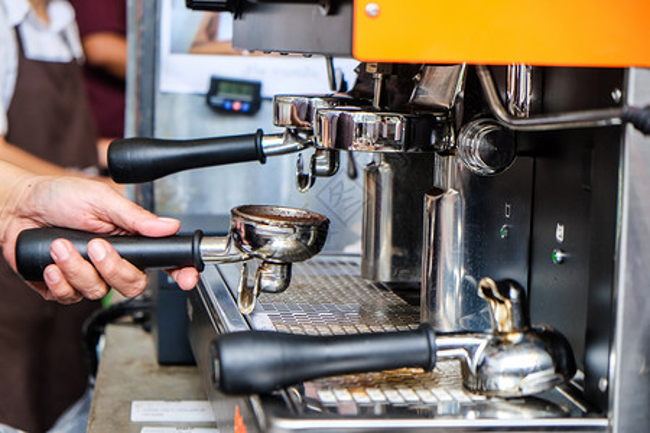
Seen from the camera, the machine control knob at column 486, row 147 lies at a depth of 994 millimeters.
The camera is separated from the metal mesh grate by 1108 millimeters.
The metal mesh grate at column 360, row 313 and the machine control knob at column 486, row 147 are 183 millimeters apart.
